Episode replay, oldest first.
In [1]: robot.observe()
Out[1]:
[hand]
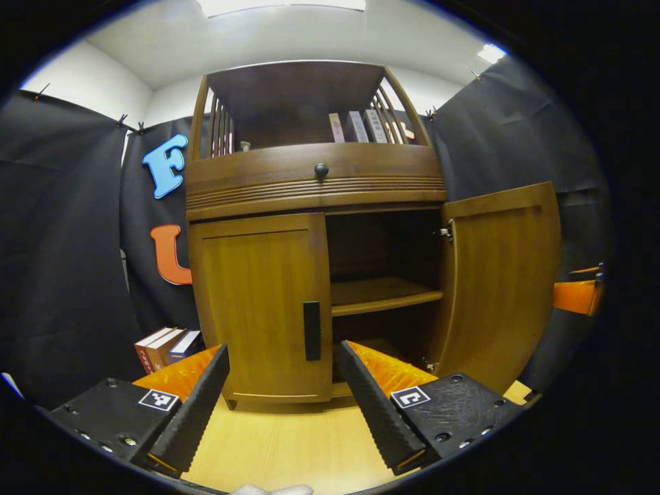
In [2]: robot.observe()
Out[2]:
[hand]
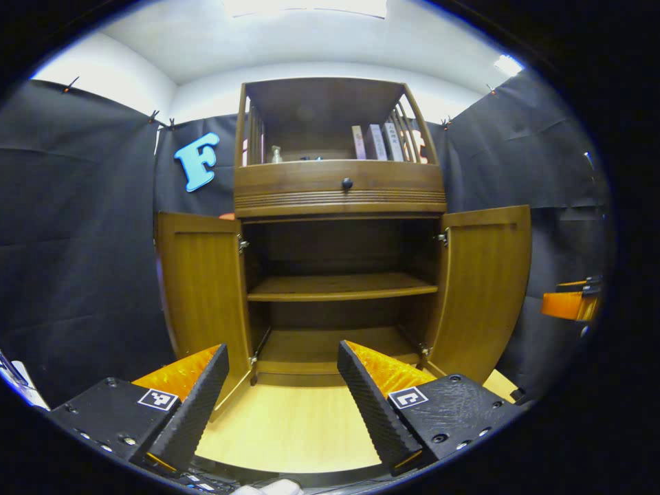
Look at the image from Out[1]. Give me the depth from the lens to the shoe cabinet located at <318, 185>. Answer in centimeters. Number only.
38.3
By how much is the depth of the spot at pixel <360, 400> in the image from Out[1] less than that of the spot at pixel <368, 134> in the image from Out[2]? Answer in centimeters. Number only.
61.3
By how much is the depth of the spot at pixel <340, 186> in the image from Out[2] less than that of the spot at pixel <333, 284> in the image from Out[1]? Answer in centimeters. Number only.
15.9
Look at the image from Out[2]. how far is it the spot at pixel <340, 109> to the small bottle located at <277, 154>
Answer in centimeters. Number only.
33.5
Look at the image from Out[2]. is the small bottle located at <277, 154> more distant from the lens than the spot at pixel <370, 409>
yep
